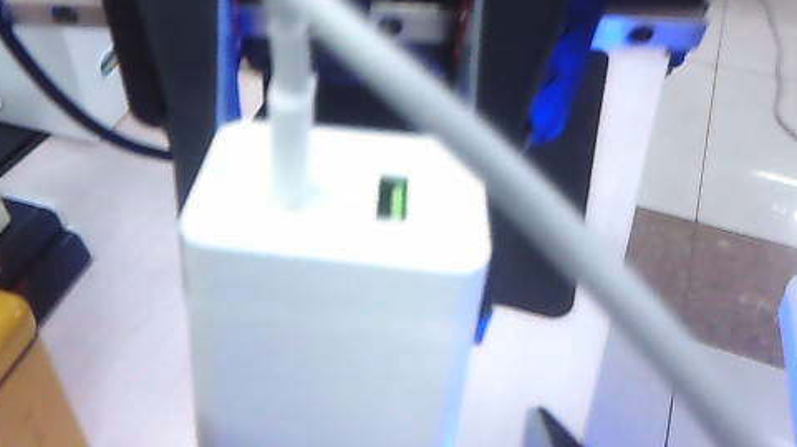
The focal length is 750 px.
the charger alignment move from the gripper's centerline:
Right by 1 cm, then up by 1 cm.
